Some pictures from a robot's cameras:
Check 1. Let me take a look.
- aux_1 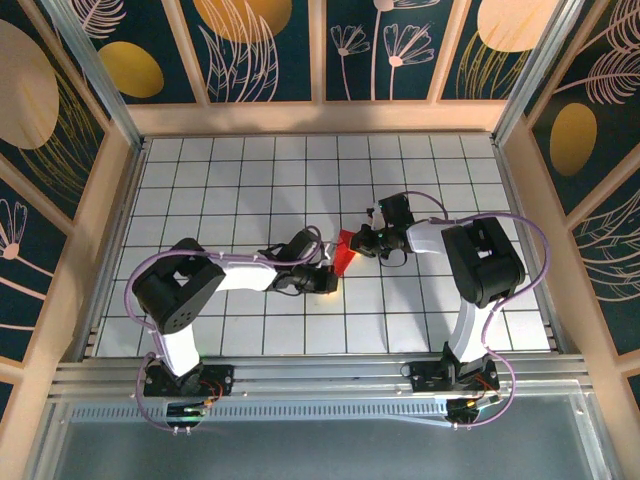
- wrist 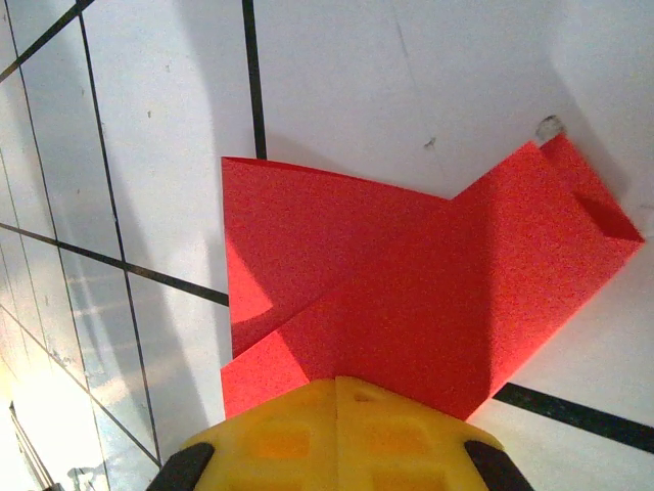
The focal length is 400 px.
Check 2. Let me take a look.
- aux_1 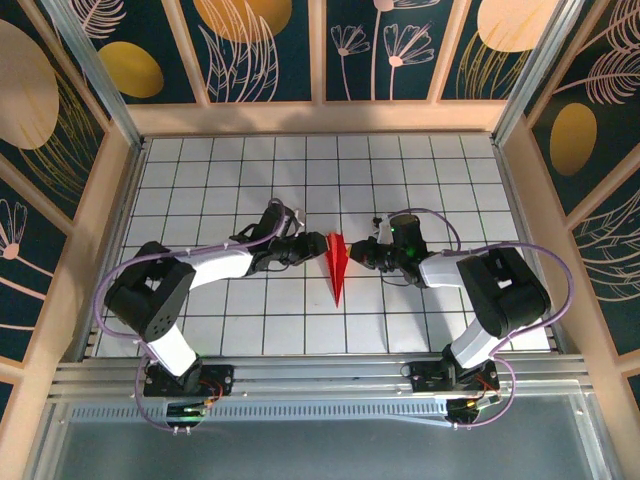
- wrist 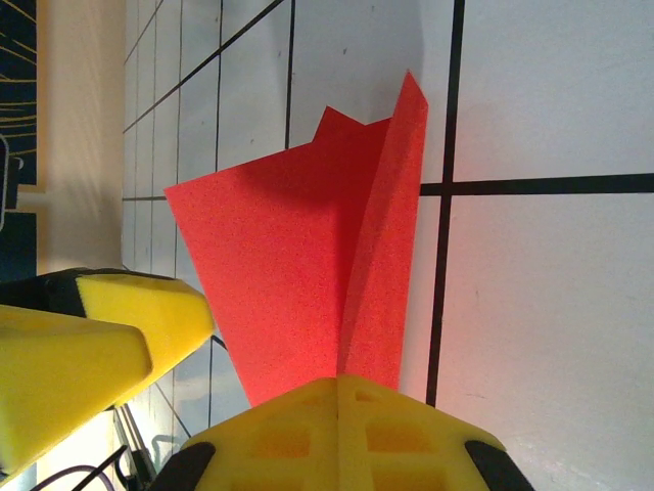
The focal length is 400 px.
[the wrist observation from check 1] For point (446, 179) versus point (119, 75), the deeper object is point (119, 75).
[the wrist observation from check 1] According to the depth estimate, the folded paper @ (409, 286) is 2.8 inches from the camera.
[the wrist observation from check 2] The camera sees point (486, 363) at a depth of 4.4 inches.
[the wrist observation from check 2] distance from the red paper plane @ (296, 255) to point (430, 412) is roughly 2.6 inches
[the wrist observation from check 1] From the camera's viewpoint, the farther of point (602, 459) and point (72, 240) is point (72, 240).
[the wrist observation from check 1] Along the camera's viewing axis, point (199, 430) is 6.1 inches out.
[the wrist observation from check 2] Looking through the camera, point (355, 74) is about 6.2 inches away.
